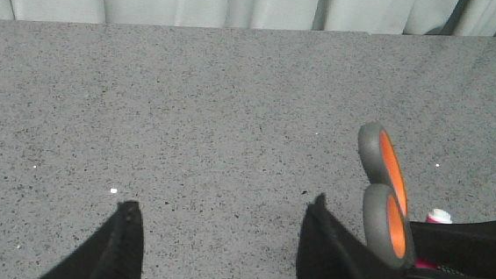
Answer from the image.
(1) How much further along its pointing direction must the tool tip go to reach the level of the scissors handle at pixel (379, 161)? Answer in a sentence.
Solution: The gripper's remaining advance to be level with the scissors handle at pixel (379, 161) is 3.5 in.
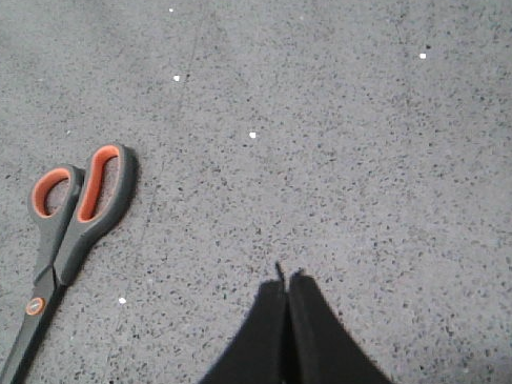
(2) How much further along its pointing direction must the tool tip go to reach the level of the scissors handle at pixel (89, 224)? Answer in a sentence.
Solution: The gripper's remaining advance to be level with the scissors handle at pixel (89, 224) is 7.6 in.
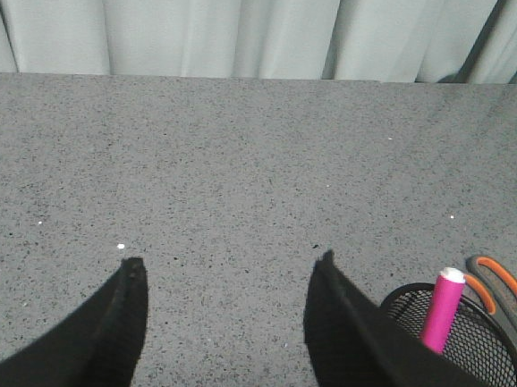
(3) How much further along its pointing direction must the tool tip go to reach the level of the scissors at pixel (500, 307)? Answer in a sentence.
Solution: The gripper's remaining advance to be level with the scissors at pixel (500, 307) is 9.1 in.
